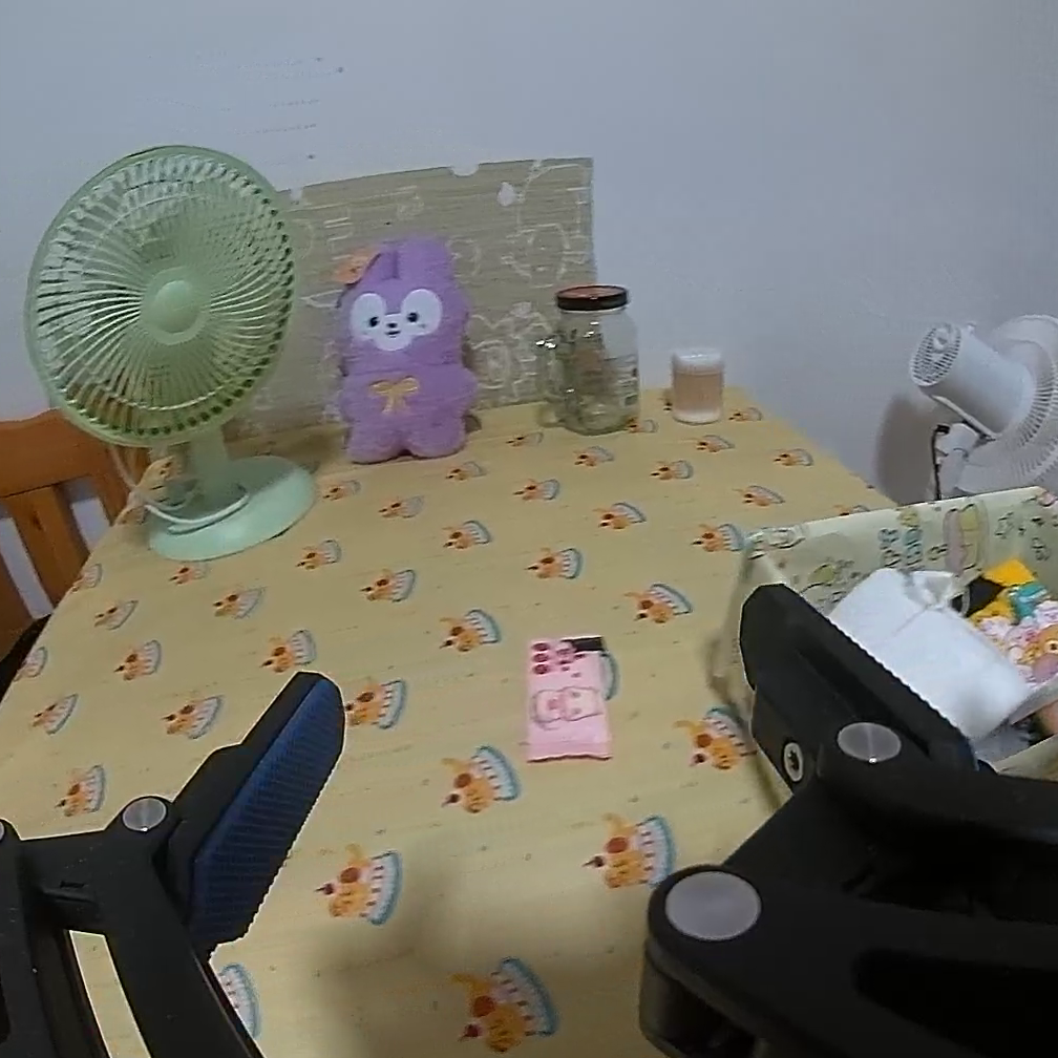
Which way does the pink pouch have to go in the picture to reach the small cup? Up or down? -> Up
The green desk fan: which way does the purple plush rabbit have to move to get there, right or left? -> Left
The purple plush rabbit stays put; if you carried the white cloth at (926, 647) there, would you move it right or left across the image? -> Left
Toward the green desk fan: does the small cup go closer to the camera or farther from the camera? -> Closer
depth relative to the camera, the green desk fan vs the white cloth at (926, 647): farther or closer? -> Farther
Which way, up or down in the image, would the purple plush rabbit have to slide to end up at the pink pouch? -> Down
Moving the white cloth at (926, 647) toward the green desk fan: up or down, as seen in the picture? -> Up
